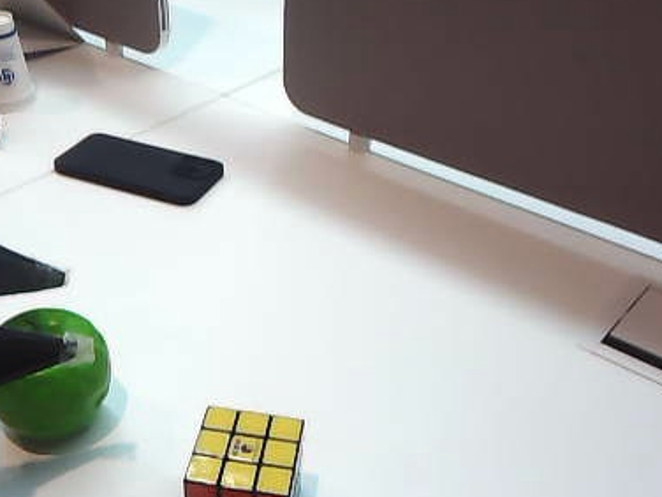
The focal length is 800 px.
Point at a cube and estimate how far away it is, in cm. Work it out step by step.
Location: (247, 450)
Edges: (188, 465), (299, 475)
Apparent size = sqrt((299 - 188)**2 + (475 - 465)**2) = 111 px
Actual size ~ 5.9 cm
Distance from the camera = focal length * actual size / apparent size = 800 * 5.9 / 111 = 42.5 cm
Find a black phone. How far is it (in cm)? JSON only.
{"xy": [161, 173], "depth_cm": 78.8}
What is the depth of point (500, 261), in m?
0.682
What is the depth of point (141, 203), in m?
0.764
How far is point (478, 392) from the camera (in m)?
0.555
